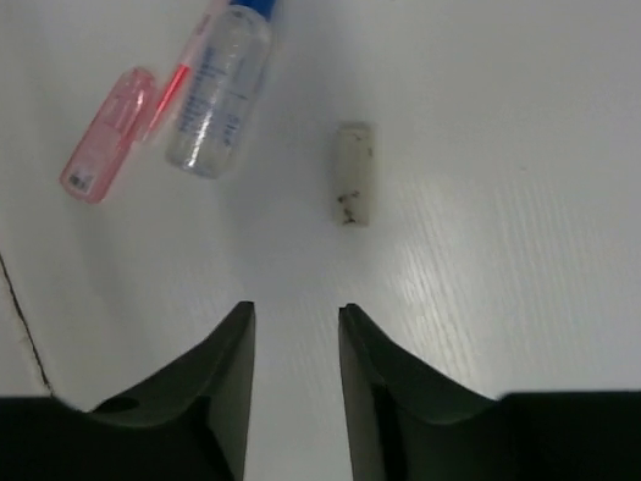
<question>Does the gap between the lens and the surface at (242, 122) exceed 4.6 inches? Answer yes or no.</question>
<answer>Yes</answer>
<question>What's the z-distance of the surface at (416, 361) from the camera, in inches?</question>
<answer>~4 inches</answer>
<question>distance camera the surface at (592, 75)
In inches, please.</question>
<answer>~10 inches</answer>
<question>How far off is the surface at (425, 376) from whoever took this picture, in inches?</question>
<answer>~4 inches</answer>
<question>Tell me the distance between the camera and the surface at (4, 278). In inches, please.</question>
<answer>~12 inches</answer>
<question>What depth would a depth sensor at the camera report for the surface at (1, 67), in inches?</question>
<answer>~11 inches</answer>
